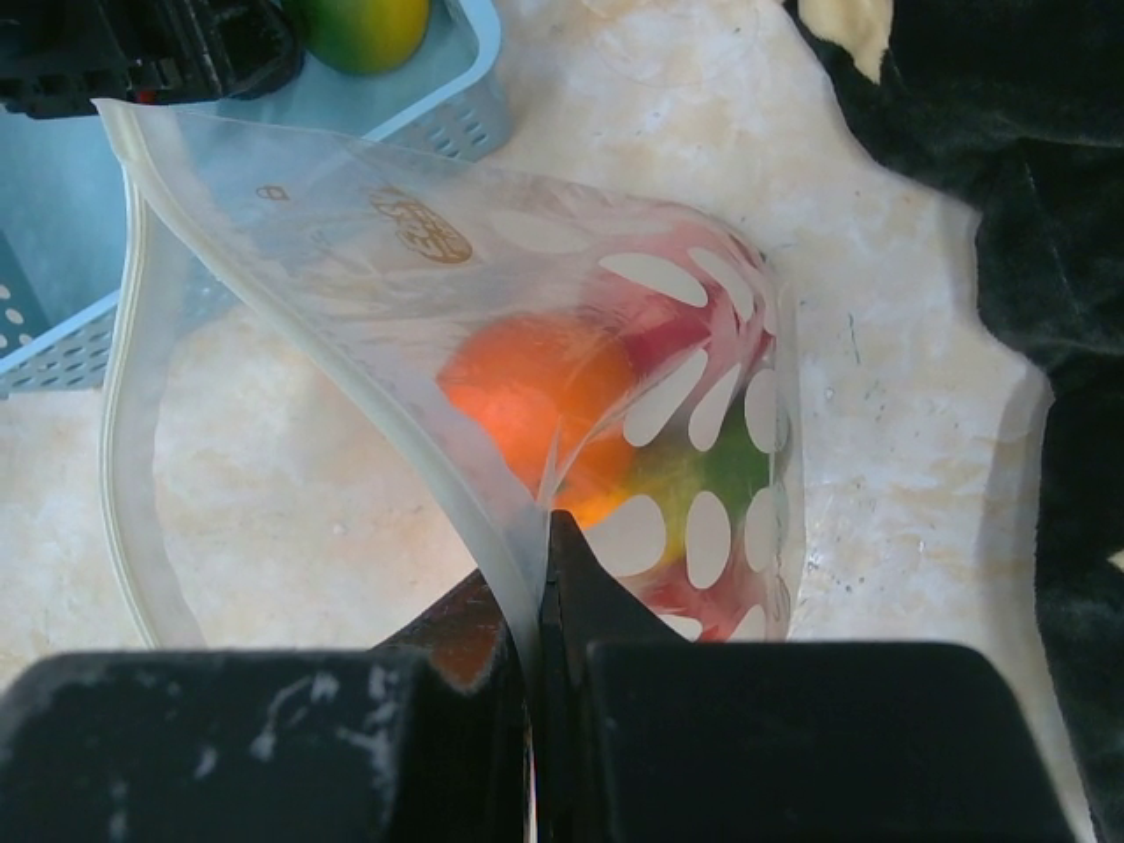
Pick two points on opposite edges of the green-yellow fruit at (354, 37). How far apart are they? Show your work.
Real span ≈ 5.3 cm
Edges: (304, 37), (422, 37)
Span in the image = 422 - 304 = 118 px
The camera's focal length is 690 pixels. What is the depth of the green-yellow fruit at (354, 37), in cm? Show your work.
Distance from the camera = focal length · real span / span in the image = 690 · 5.3 / 118 = 31.0 cm
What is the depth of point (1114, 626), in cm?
27.0
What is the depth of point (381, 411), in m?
0.10
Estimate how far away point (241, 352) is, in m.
0.36
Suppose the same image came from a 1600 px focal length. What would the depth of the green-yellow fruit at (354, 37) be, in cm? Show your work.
Distance from the camera = focal length · real span / span in the image = 1600 · 5.3 / 118 = 71.9 cm
